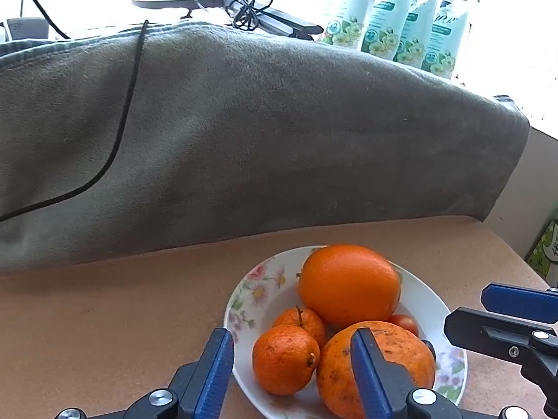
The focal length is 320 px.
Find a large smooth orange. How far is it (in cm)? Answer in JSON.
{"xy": [348, 286], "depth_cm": 21.3}
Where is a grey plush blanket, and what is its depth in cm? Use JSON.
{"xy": [195, 127], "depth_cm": 20.1}
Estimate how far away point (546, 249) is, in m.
0.610
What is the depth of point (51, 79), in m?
0.141
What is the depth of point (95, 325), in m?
0.207
